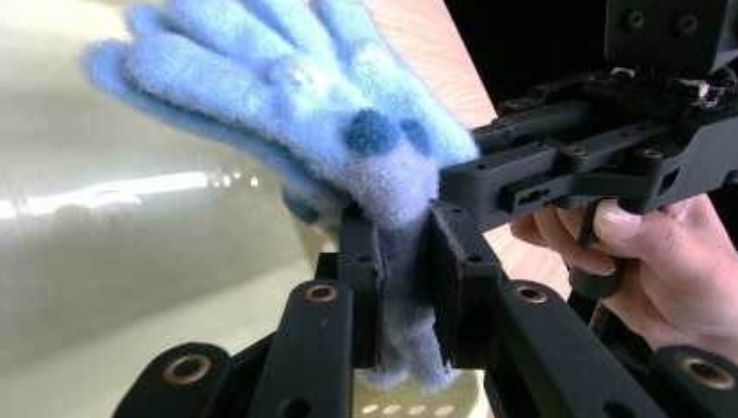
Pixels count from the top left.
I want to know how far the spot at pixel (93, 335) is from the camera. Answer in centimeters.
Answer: 15.4 centimeters
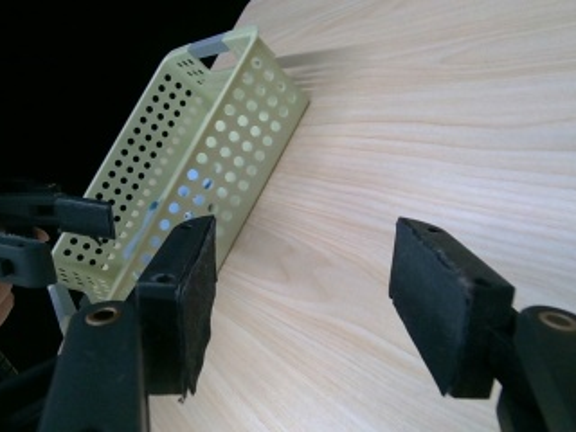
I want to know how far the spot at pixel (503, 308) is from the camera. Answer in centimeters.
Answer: 7.1 centimeters
